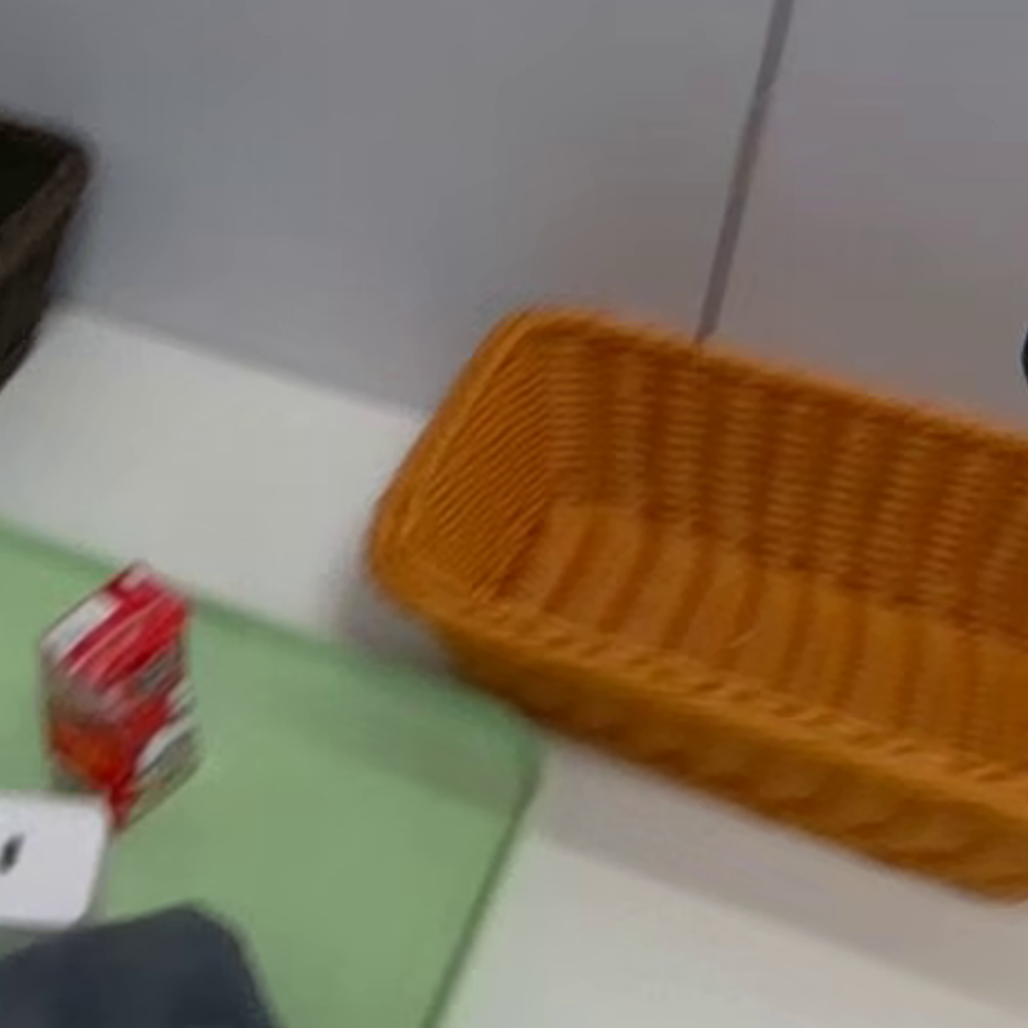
Input: In the picture, is the small red food packet at [113, 653] further left or further right than the green tray at [334, 828]?
Output: left
Input: In image coordinates, must the green tray at [334, 828] move up or down to reach the small red food packet at [113, 653]?
Output: up
Input: Is the small red food packet at [113, 653] wider than a width of 10 cm?
Output: no
